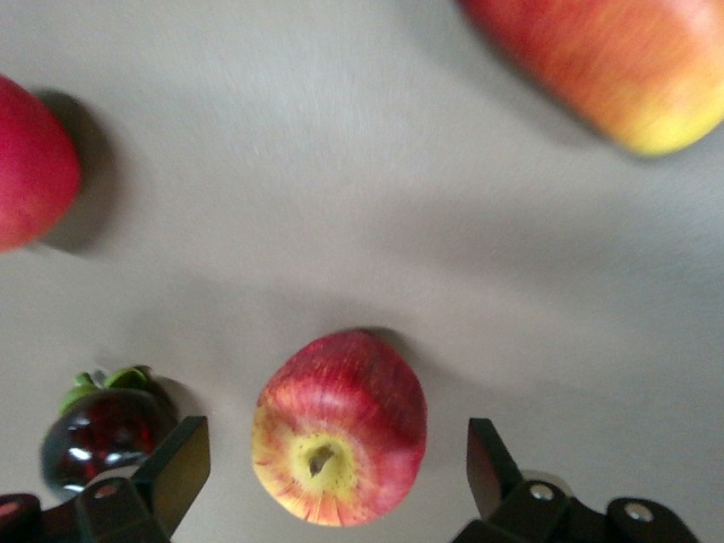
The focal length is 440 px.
> Which edge of the image, right or left, should be trimmed inward to remove the red apple @ (339, 427) while keeping the red-yellow mango @ (610, 63)?
left
> Treated as a south-up map, would the red-yellow mango @ (610, 63) lie to the south of the larger pinkish-red fruit @ (29, 163)?
yes
> When the wrist drifts left in the image from above the red-yellow mango @ (610, 63), is it going toward or away from the red apple @ (339, 427)?
toward
